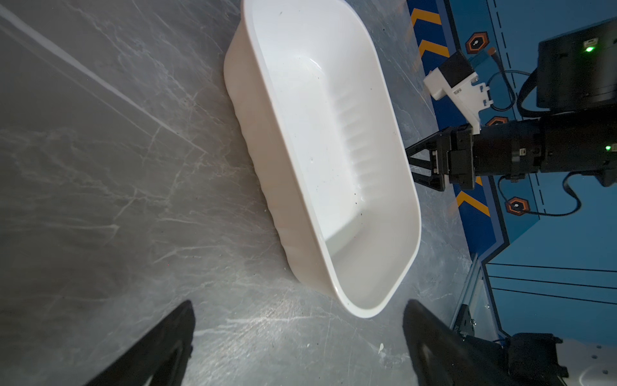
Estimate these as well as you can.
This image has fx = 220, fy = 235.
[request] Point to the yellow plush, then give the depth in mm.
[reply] I don't see a yellow plush.
